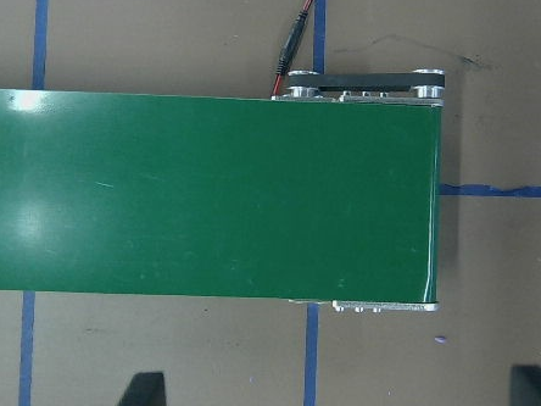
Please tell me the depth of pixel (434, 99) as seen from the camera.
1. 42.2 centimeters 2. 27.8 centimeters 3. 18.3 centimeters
1. 42.2 centimeters
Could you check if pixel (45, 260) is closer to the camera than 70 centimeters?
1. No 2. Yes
2. Yes
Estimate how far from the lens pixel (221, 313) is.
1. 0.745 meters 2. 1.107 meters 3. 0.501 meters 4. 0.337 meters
3. 0.501 meters
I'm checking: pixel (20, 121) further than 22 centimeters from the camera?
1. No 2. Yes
2. Yes
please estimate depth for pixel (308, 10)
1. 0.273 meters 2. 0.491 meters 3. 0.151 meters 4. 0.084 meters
2. 0.491 meters
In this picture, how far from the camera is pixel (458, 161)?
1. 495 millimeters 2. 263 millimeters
1. 495 millimeters
